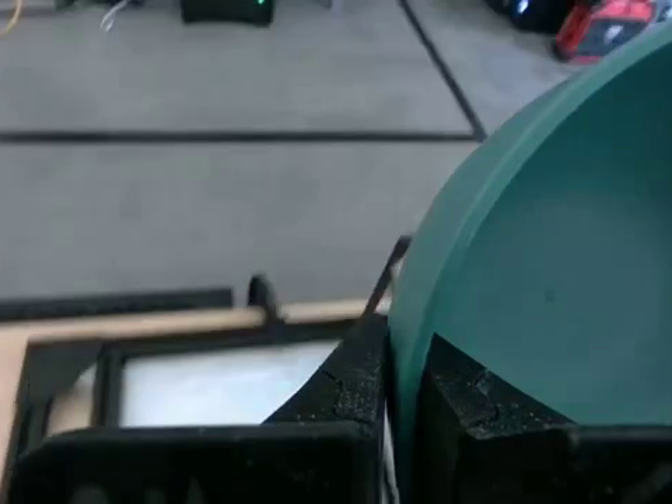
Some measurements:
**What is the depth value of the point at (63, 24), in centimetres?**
235.8cm

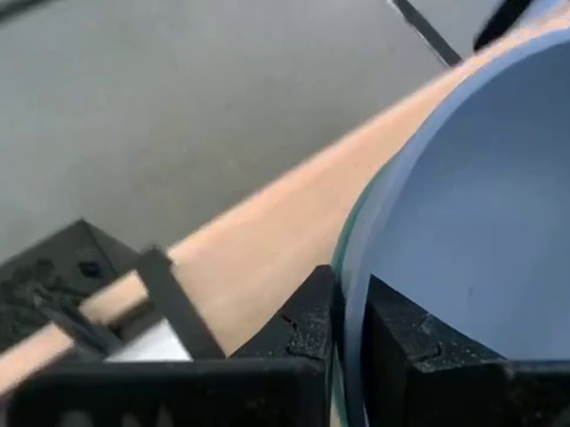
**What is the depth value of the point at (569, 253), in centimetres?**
13.2cm

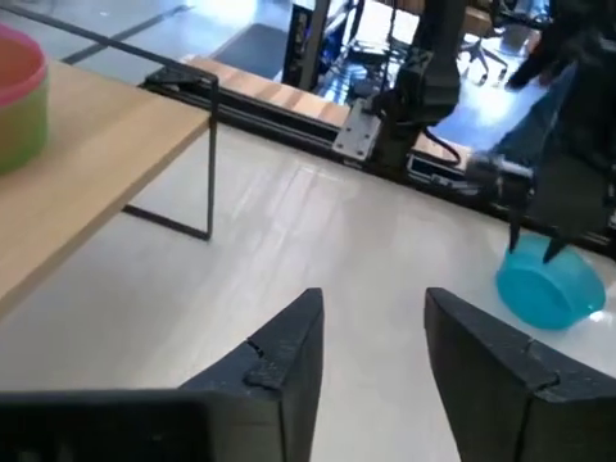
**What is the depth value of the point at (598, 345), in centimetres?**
45.5cm

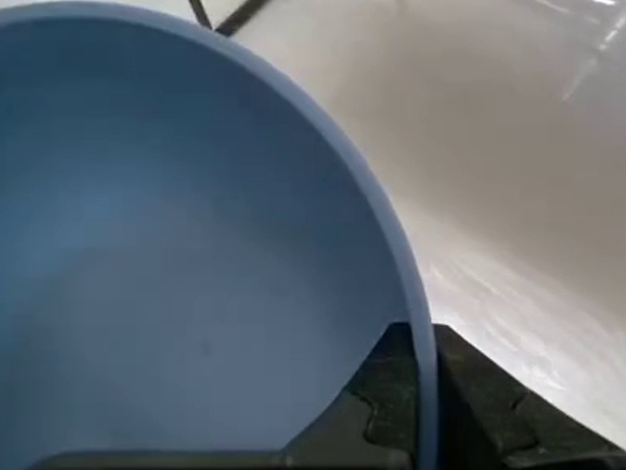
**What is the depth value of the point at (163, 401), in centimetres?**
14.4cm

